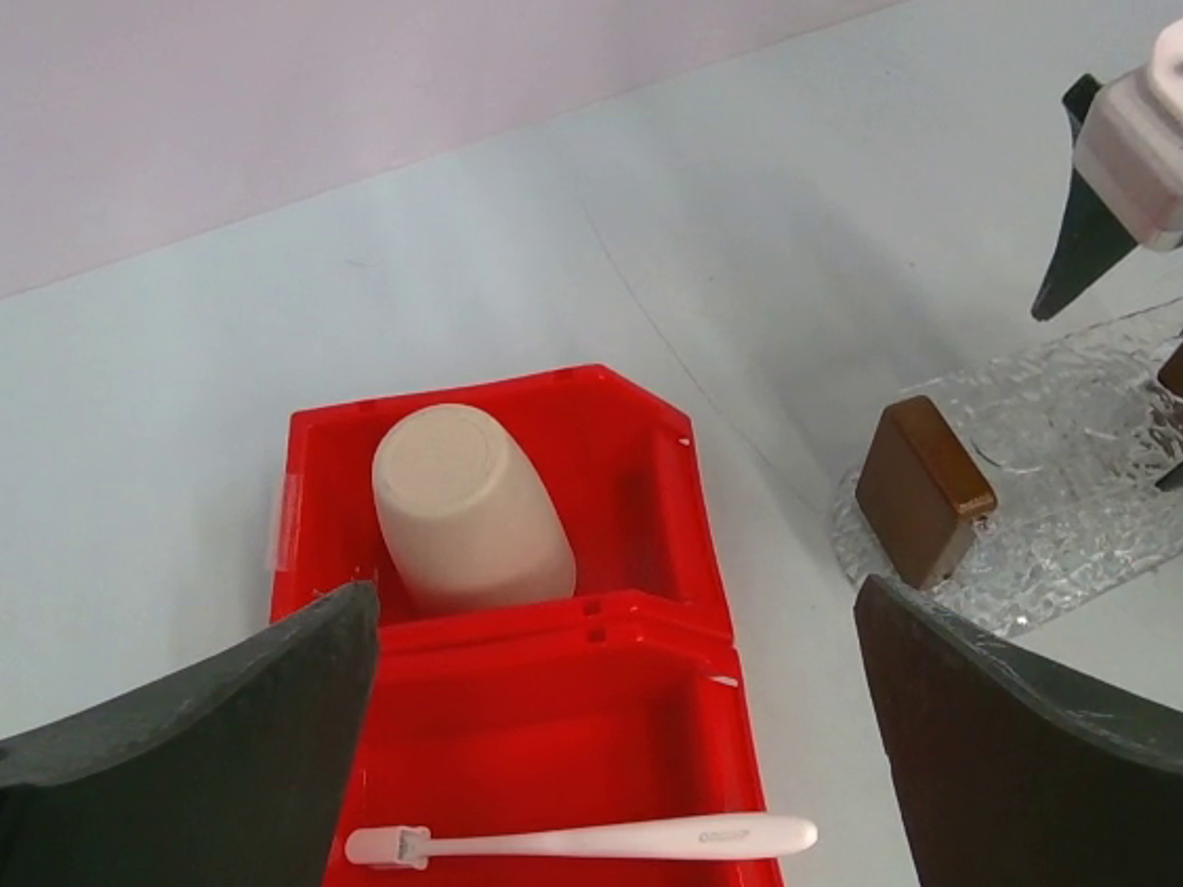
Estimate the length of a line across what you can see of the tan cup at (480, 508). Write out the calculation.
Actual size ≈ 7.0 cm
Opposite edges: (388, 545), (542, 484)
Apparent size = √((542 - 388)² + (545 - 484)²) = 166 px
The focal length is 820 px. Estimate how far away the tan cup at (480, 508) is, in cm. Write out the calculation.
Distance = focal length · actual size / apparent size = 820 · 7.0 / 166 = 34.6 cm
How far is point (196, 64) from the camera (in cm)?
45.1
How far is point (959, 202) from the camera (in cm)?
50.9
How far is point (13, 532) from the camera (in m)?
0.43
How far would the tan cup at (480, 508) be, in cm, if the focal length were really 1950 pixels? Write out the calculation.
Distance = focal length · actual size / apparent size = 1950 · 7.0 / 166 = 82.2 cm
